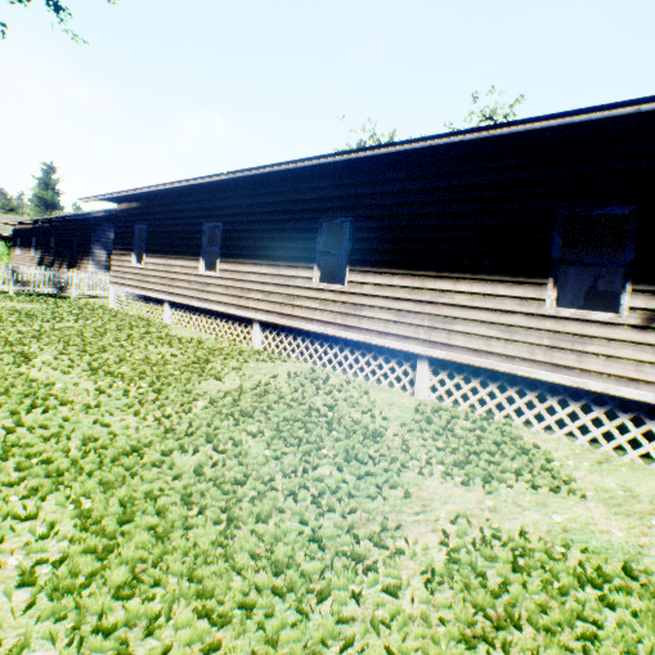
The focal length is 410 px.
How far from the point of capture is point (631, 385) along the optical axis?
5.57 metres

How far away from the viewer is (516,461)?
210 inches

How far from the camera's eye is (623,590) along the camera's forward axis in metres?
3.01

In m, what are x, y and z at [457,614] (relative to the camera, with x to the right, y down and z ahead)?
(0.80, 1.75, 2.67)

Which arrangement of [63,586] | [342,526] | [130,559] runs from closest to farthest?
[63,586], [130,559], [342,526]

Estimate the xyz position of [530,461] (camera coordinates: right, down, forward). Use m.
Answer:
(2.56, 1.66, 5.28)

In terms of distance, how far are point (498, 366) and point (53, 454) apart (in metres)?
6.01

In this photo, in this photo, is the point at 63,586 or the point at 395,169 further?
the point at 395,169

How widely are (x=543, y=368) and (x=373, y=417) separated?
106 inches

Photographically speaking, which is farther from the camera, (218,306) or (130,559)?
(218,306)

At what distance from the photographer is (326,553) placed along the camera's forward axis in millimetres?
3223

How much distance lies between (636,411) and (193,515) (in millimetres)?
5693

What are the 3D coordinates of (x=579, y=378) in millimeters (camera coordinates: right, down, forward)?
(3645, 722, 5951)

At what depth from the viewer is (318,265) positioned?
9496 mm

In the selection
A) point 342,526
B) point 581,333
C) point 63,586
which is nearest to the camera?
point 63,586

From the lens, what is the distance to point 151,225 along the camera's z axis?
1515 centimetres

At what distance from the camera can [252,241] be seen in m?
11.1

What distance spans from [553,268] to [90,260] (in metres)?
25.5

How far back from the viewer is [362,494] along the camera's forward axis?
4145 mm

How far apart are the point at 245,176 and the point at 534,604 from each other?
9095 millimetres

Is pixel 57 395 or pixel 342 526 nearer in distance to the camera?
pixel 342 526

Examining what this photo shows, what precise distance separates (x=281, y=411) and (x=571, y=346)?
173 inches

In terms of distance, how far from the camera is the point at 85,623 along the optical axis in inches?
98.3
